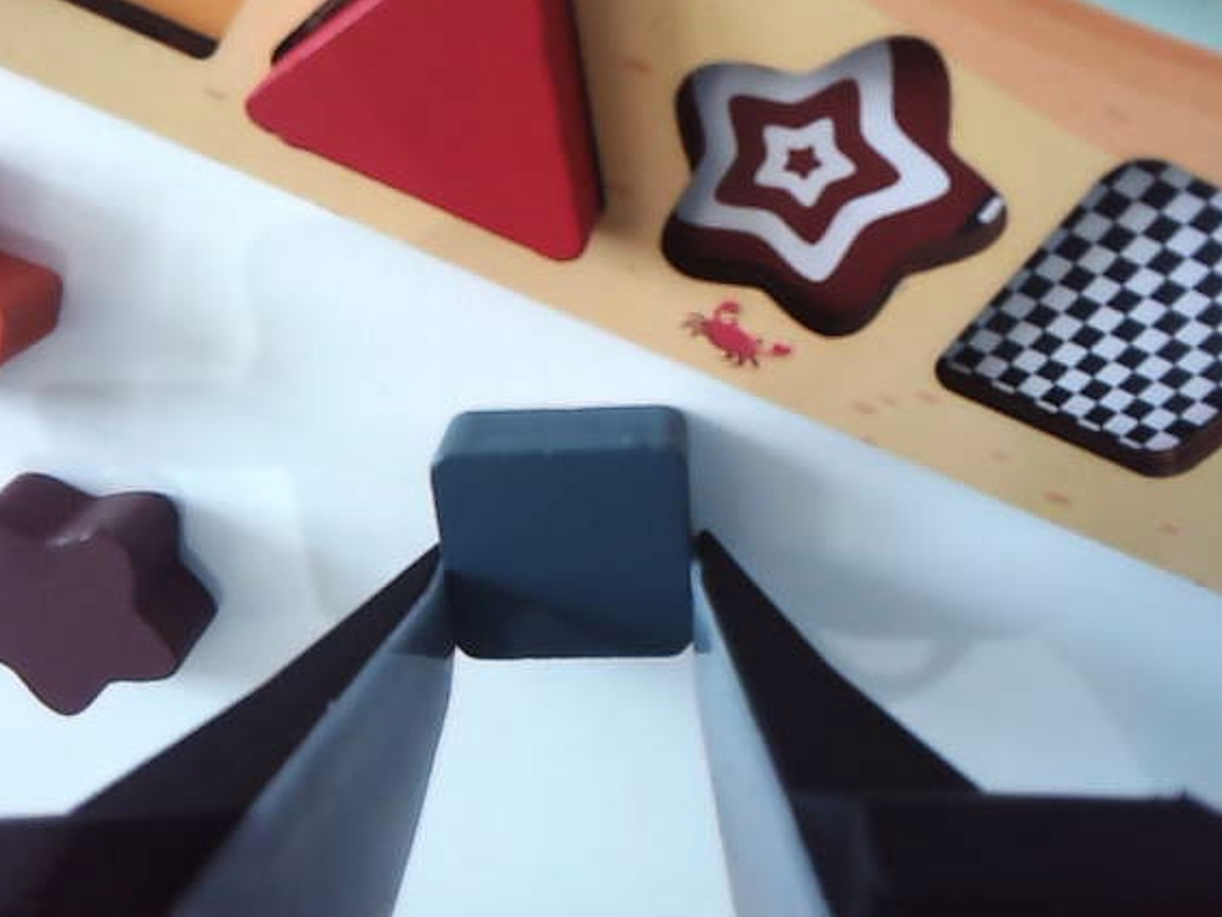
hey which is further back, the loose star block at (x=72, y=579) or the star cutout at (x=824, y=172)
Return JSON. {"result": "loose star block"}
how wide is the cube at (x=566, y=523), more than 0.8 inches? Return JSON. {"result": true}
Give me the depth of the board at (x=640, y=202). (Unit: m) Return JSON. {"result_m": 0.10}
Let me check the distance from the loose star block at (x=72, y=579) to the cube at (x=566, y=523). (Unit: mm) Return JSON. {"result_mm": 65}
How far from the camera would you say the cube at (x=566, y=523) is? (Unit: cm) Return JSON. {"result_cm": 12}
